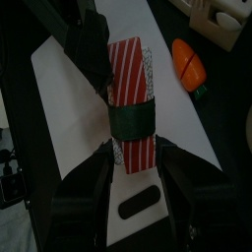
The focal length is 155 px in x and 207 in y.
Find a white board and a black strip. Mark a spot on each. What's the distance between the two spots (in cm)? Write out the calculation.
White board: at (73, 118), depth ≈ 34.4 cm
Black strip: at (137, 205), depth ≈ 28.8 cm
Offset in the image plane ≈ 18.5 cm
Depth offset = 34.4 − 28.8 = 5.6 cm
Total distance = √(offset in the image plane² + depth offset²) = √(18.5² + 5.6²) = 19.3 cm
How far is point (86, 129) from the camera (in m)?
0.331
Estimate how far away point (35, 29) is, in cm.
41.3
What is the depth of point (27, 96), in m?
0.398
